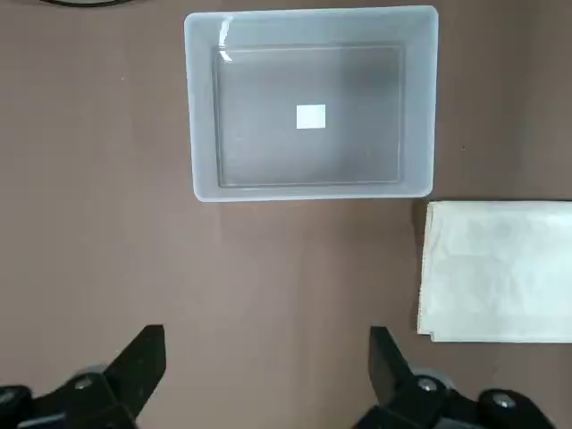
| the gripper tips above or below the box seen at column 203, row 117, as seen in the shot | below |
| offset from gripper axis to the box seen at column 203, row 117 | left: 119 mm, up: 152 mm |
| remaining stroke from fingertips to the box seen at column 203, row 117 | 361 mm |
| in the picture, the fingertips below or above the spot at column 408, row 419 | above |
